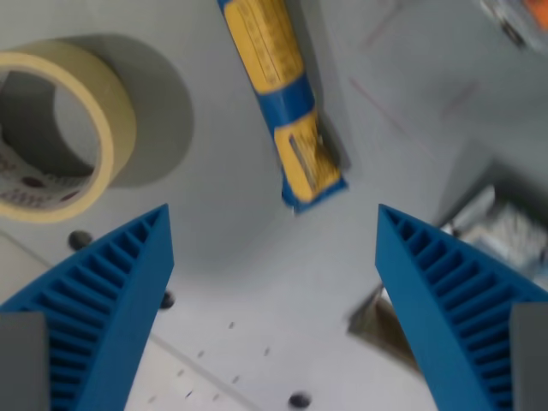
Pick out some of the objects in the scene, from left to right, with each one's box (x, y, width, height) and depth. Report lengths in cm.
- masking tape roll: [0, 40, 136, 183], 31.4 cm
- yellow blue snack wrapper: [217, 0, 131, 212], 27.3 cm

